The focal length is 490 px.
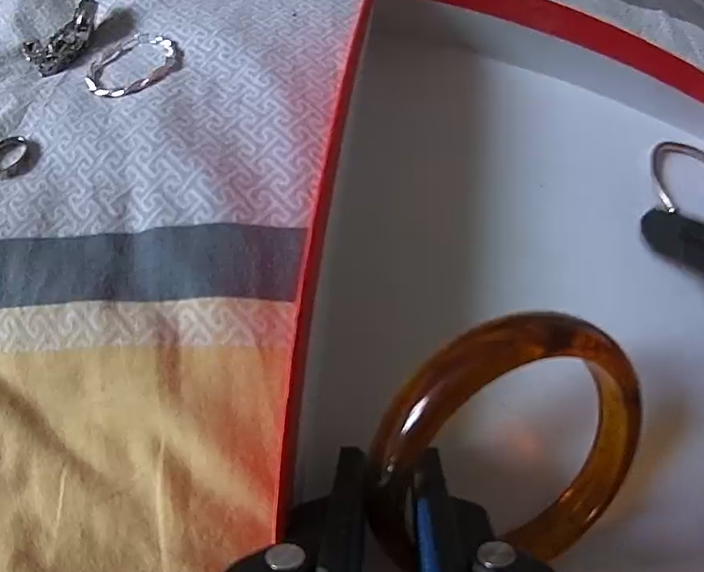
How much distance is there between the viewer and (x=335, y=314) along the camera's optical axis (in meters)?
0.134

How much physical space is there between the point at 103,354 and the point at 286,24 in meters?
0.149

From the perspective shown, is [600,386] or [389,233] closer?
[600,386]

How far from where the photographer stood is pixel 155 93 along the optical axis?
16.5 centimetres

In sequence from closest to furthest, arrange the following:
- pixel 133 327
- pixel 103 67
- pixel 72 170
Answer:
pixel 133 327, pixel 72 170, pixel 103 67

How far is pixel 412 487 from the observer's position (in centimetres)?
10.5

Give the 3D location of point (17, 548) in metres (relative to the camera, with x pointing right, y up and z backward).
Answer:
(-0.091, -0.066, -0.094)

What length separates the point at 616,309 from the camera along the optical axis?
0.150 metres

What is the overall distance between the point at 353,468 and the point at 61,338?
0.298ft

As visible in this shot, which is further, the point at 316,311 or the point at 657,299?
the point at 657,299

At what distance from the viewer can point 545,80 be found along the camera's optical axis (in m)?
0.189

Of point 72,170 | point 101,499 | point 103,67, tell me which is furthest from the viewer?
point 103,67

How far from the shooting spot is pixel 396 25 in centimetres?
17.9

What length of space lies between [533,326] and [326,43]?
14.4 cm

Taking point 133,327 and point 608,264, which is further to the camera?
point 608,264

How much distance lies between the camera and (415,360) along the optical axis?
0.131 meters

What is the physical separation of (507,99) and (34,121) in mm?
188

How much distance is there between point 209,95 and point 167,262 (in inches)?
2.73

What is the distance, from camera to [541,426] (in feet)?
0.426

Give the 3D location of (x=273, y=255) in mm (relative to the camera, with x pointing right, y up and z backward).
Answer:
(-23, 9, -140)

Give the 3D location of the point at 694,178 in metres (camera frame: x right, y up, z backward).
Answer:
(0.159, 0.055, -0.185)

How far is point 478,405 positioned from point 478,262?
44 mm

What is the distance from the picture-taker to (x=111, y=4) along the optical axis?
190 millimetres
